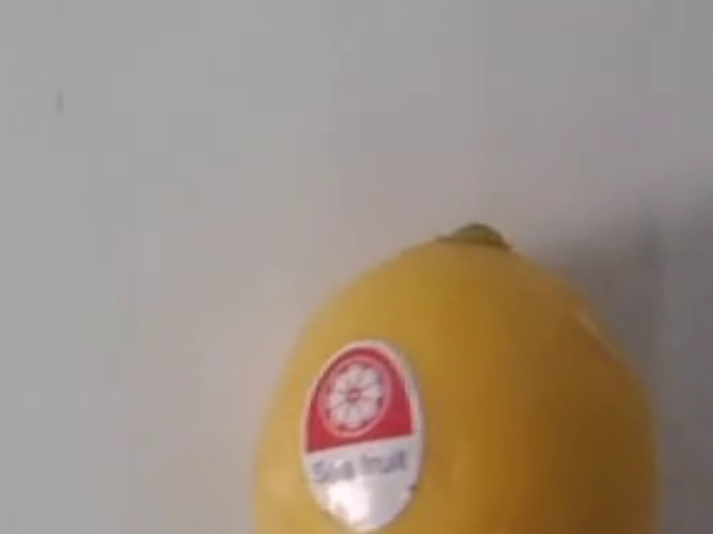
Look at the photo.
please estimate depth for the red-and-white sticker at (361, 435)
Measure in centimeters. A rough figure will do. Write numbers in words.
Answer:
Fifteen centimetres
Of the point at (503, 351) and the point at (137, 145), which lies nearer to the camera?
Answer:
The point at (503, 351)
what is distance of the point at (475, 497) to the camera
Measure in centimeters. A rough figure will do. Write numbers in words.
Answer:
Fifteen centimetres
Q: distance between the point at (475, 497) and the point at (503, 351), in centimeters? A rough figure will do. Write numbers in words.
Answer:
Two centimetres
